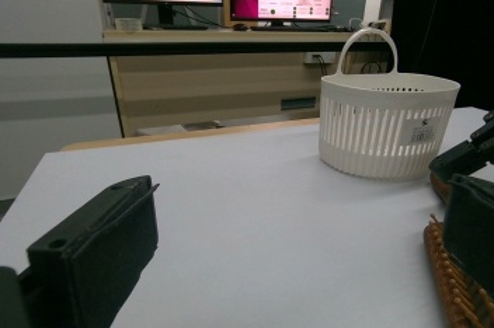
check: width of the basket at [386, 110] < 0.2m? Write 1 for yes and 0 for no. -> 1
